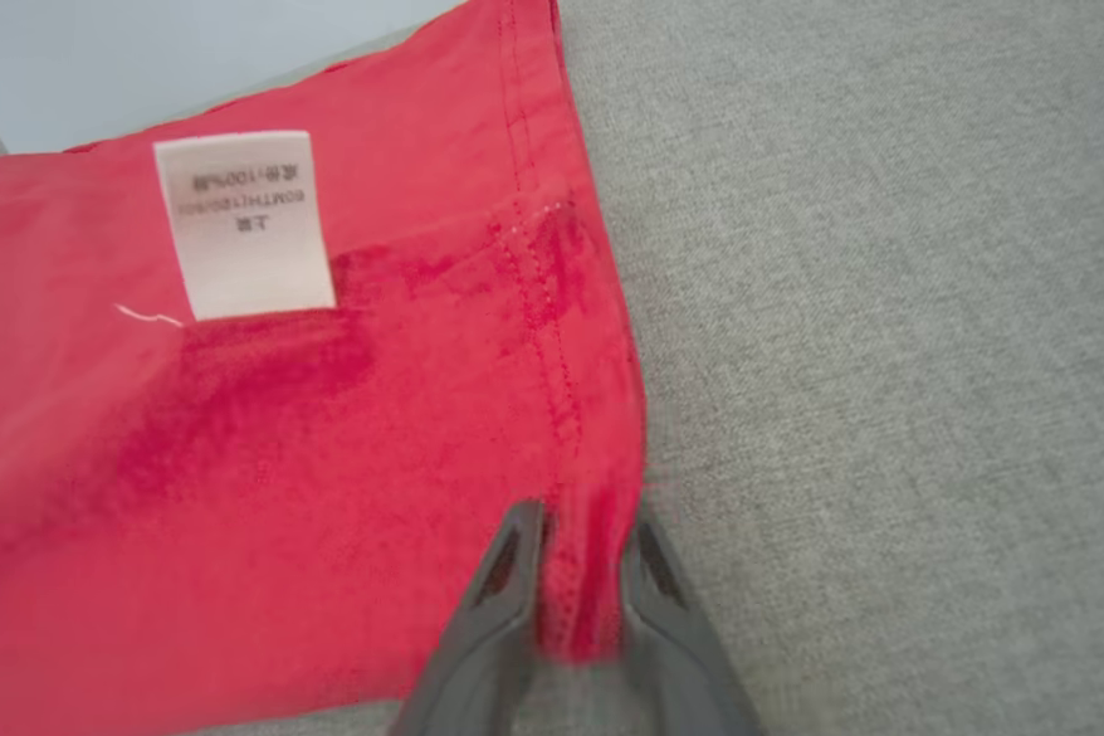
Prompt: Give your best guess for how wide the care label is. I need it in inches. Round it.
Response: 1 inch

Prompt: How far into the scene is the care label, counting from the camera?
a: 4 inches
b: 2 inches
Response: a: 4 inches

